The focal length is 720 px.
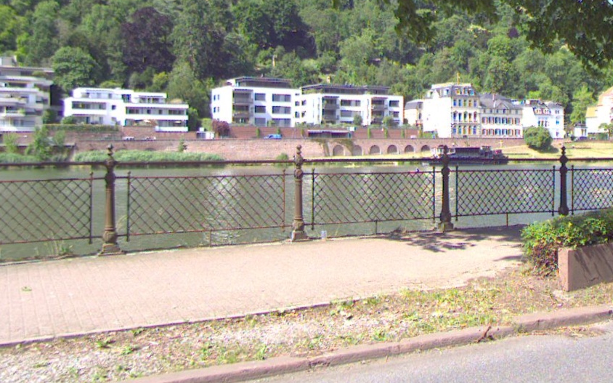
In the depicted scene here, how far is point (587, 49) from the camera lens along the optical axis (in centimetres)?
1582

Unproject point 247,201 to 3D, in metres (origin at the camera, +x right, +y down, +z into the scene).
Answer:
(-0.78, 0.12, 9.90)

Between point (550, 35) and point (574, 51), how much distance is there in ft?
5.36

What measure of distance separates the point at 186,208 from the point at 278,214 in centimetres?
127

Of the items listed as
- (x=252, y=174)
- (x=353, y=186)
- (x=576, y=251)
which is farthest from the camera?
(x=353, y=186)

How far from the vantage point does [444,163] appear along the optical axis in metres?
11.1

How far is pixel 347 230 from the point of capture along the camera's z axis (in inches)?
425

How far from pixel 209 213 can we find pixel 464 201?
423cm

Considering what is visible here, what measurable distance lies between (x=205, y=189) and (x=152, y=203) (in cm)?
70

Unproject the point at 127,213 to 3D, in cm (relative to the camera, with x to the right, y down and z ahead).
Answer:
(-220, 25, 936)

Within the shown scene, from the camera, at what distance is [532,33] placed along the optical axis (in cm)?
1714

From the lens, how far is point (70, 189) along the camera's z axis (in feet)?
29.6

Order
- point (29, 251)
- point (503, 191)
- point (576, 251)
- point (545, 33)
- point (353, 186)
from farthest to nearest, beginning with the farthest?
point (545, 33)
point (503, 191)
point (353, 186)
point (29, 251)
point (576, 251)

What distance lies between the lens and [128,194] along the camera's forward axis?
30.7 ft

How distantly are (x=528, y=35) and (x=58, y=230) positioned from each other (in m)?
12.3

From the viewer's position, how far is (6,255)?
9004 mm

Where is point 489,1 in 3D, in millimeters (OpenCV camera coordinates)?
(4588, -4582, 17278)

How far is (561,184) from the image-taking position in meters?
12.1

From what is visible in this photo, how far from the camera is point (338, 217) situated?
1051 centimetres

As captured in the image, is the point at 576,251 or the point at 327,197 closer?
the point at 576,251

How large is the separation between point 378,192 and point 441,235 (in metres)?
1.22

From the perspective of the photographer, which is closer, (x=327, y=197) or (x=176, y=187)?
(x=176, y=187)
